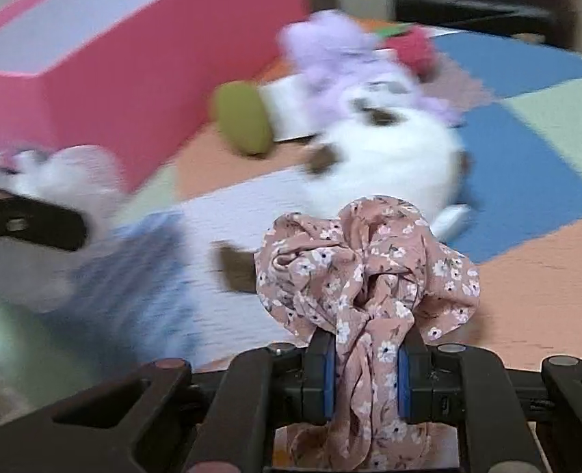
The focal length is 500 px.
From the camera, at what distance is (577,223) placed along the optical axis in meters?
0.254

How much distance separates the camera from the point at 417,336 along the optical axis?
0.386ft

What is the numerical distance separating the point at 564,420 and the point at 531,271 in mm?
185

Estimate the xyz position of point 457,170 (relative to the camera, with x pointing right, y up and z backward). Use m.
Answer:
(0.079, 0.032, -0.234)

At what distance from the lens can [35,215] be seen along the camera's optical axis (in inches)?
7.41

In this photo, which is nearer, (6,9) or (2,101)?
(2,101)

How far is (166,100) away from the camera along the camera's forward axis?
33.8 centimetres

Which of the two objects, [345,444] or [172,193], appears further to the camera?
[172,193]

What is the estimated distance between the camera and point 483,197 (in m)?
0.279

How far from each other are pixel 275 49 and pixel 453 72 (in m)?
0.157

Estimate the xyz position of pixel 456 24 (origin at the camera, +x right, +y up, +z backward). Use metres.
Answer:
(0.302, 0.398, -0.861)

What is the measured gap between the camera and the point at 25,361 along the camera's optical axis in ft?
0.830

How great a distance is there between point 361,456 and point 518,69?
370 mm

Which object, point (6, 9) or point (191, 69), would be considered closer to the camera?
point (191, 69)

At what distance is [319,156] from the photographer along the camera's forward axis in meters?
0.238

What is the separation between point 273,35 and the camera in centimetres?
42.3

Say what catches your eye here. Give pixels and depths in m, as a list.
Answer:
- pink floral scrunchie (368,273): 0.133 m
- white plush (392,155): 0.222 m

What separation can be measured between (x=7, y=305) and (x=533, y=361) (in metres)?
0.298
